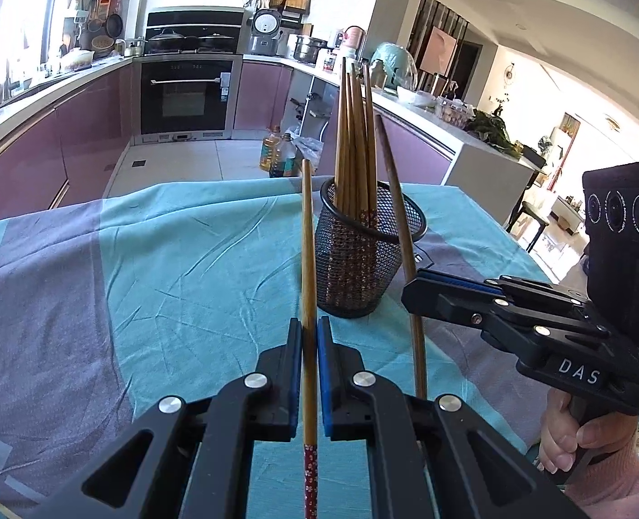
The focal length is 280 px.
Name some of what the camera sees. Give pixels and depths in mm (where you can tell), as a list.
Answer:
- single chopstick (308,252): 132 mm
- black mesh holder (362,271)

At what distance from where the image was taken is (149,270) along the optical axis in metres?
0.217

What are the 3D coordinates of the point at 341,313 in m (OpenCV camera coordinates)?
(0.019, 0.047, 0.237)

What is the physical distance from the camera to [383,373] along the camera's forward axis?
20.7 centimetres

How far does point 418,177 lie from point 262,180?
2.216 feet

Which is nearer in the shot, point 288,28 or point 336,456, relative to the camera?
point 336,456

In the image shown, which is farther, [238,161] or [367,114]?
[238,161]

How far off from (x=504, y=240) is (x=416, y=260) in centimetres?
25.6

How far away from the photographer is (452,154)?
2.347ft

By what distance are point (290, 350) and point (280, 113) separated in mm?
2520

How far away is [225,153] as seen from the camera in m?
2.077

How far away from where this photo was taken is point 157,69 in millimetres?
1558

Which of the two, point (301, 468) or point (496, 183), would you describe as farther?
point (496, 183)

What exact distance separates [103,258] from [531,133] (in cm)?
523.1

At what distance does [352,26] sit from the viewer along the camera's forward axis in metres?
1.282

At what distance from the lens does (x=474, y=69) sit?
3279mm

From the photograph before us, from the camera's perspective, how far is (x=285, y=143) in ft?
5.738

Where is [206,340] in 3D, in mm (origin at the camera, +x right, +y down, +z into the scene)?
(-84, 61, 190)
